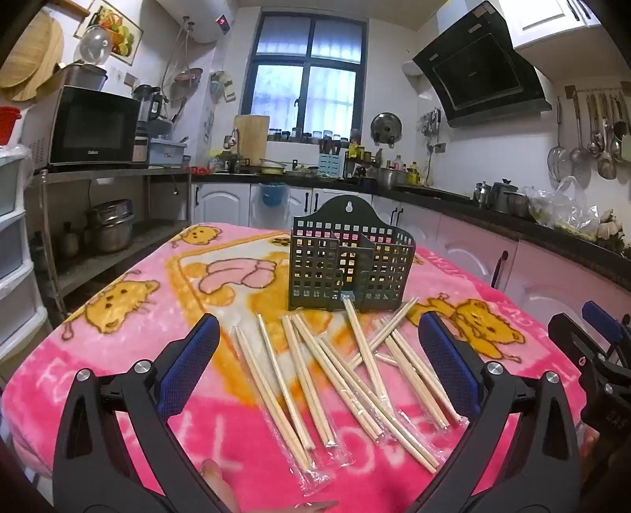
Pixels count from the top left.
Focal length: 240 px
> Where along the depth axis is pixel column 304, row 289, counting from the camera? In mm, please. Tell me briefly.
Measured from the camera, pixel column 304, row 289 is 338 millimeters away.
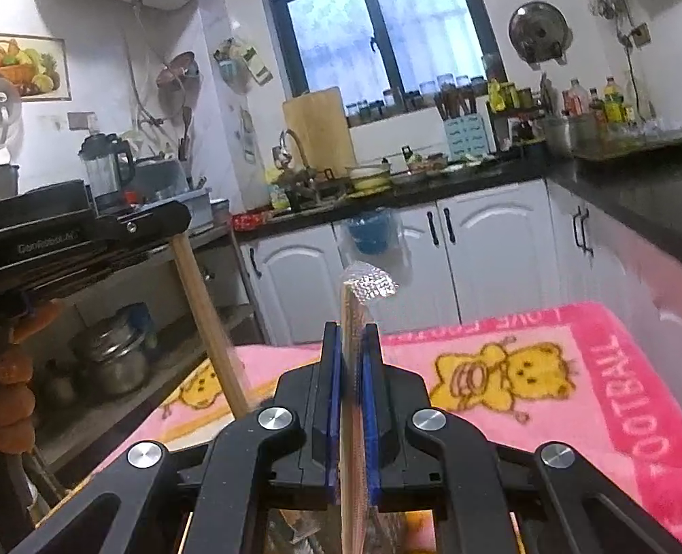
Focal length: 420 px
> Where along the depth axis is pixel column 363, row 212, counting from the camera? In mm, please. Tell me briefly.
Measured from the camera, pixel column 363, row 212 is 1565 millimeters away.
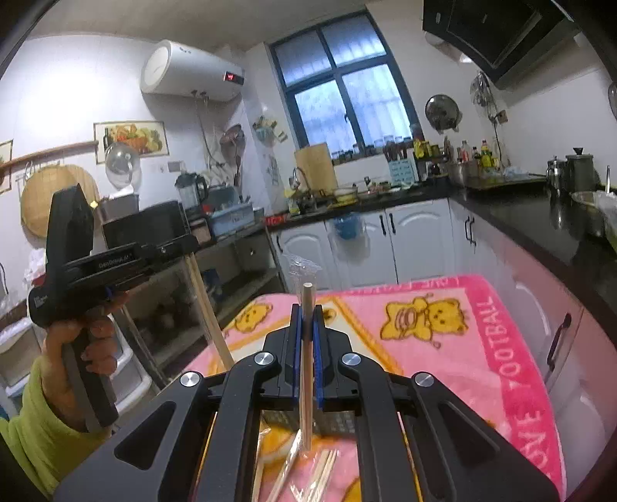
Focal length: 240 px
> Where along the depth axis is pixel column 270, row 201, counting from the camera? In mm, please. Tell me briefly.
Measured from the camera, pixel column 270, row 201 is 2014 millimeters away.
